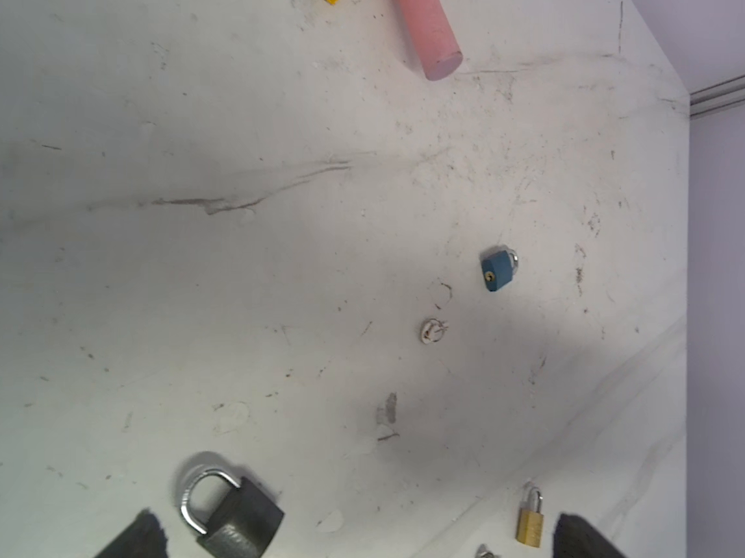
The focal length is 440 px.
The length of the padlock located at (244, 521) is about 47 mm.
